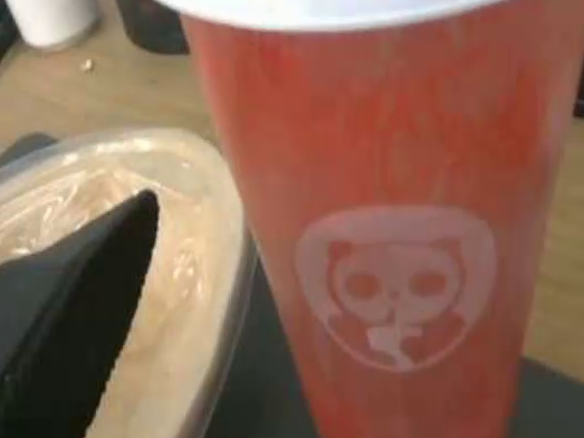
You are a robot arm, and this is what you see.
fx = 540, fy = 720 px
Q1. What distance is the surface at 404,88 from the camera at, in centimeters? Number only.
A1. 7.7

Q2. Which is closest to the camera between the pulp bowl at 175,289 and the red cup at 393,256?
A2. red cup

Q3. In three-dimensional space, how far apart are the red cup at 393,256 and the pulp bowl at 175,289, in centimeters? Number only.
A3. 13.3

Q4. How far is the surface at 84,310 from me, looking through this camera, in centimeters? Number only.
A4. 9.8

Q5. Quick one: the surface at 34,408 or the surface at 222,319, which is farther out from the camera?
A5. surface at 222,319

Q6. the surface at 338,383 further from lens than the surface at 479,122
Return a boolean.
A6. true

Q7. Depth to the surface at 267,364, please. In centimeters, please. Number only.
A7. 24.9

